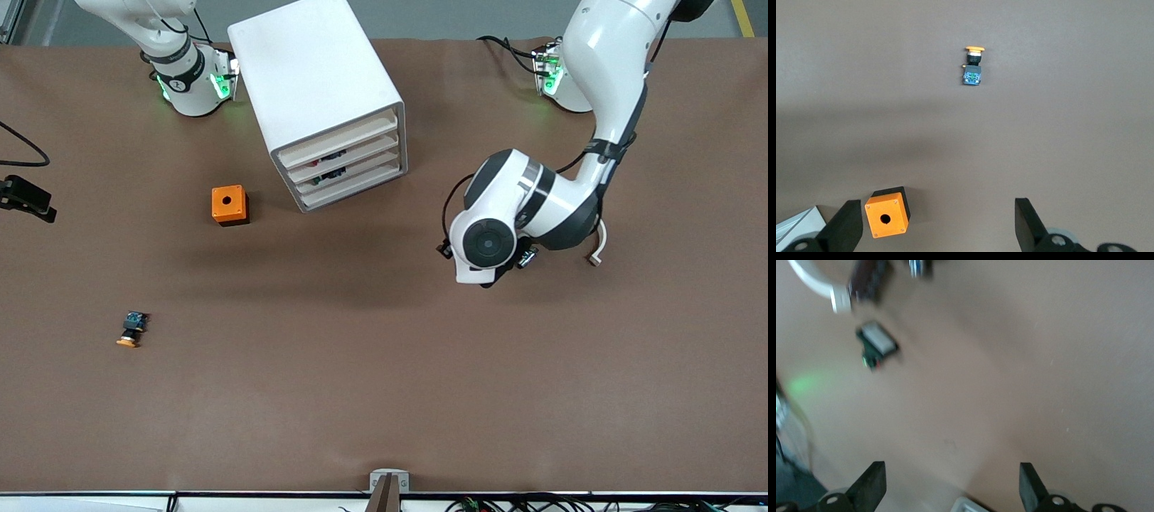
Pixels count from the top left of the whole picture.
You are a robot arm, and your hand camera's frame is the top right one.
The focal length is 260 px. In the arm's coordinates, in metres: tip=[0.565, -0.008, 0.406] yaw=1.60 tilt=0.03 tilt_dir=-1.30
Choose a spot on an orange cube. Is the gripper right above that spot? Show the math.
Orange cube: pixel (888, 212)
Going straight down, the gripper lands at: (954, 113)
Offset right in the picture: about -0.138 m
Offset up in the picture: about -0.198 m
Picture right, in the arm's axes = (cos(yaw), sin(yaw)) = (cos(1.60), sin(1.60)) = (-0.029, 1.000)
Picture up, in the arm's axes = (-sin(yaw), cos(yaw)) = (-1.000, -0.029)
Move = offset right * picture right + offset up * picture up = -0.138 * (-0.029, 1.000) + (-0.198) * (-1.000, -0.029) = (0.202, -0.132) m
Goal = tip + move = (0.565, -0.008) + (0.202, -0.132) = (0.767, -0.140) m
Length of the move = sqrt(0.202^2 + (-0.132)^2) = 0.241 m
Lined up (within 0.02 m)? 0.241 >= 0.02, so no
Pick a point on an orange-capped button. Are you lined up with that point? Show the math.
Orange-capped button: pixel (974, 66)
Going straight down, the gripper lands at: (954, 113)
Offset right in the picture: about 0.042 m
Offset up in the picture: about 0.098 m
Picture right, in the arm's axes = (cos(yaw), sin(yaw)) = (cos(1.60), sin(1.60)) = (-0.029, 1.000)
Picture up, in the arm's axes = (-sin(yaw), cos(yaw)) = (-1.000, -0.029)
Move = offset right * picture right + offset up * picture up = 0.042 * (-0.029, 1.000) + 0.098 * (-1.000, -0.029) = (-0.099, 0.039) m
Goal = tip + move = (0.565, -0.008) + (-0.099, 0.039) = (0.466, 0.031) m
Length of the move = sqrt((-0.099)^2 + 0.039^2) = 0.106 m
Lined up (within 0.02 m)? 0.106 >= 0.02, so no
